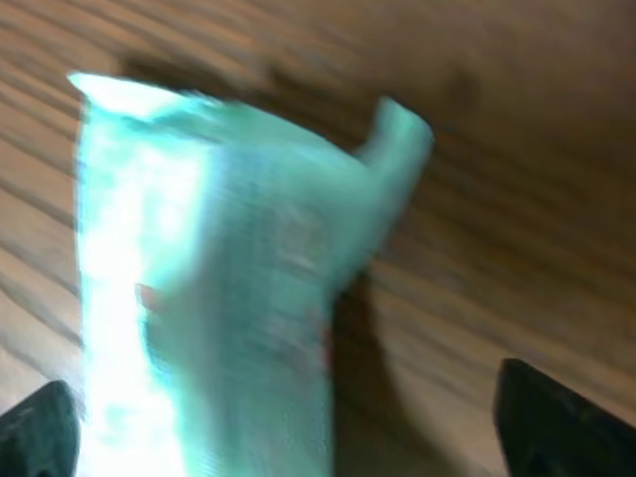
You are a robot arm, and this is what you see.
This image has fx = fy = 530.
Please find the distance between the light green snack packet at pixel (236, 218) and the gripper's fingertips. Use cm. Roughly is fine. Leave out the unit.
4
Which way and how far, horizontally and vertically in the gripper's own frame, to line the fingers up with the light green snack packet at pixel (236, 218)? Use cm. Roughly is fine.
left by 1, up by 3
